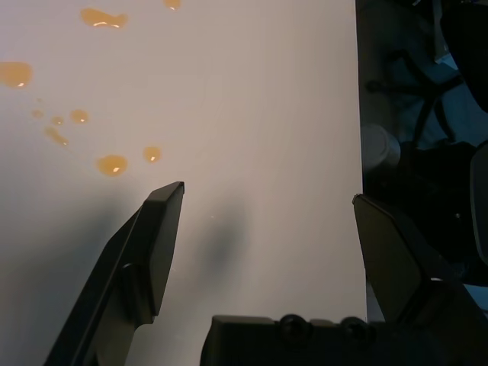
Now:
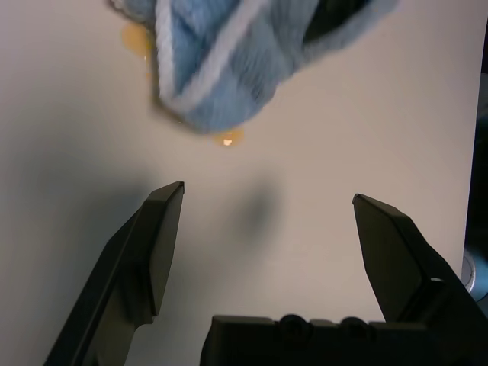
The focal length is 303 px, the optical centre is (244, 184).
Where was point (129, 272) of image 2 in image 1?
on the gripper
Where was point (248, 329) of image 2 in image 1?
on the gripper
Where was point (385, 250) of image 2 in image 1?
on the gripper
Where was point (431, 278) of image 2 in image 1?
on the gripper
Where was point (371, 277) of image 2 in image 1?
on the gripper
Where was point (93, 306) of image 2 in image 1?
on the gripper
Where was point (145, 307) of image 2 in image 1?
on the gripper
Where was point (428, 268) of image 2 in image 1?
on the gripper
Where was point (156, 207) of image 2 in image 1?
on the gripper
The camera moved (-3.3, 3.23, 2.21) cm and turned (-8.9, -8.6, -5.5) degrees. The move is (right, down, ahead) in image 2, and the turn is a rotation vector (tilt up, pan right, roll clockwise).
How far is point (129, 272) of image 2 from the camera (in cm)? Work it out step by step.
Match in image 1: it moves with the camera, so can't triangulate
Depth ≈ 7.5 cm
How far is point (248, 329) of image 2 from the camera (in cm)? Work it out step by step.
Match in image 1: it moves with the camera, so can't triangulate
Depth ≈ 5.8 cm
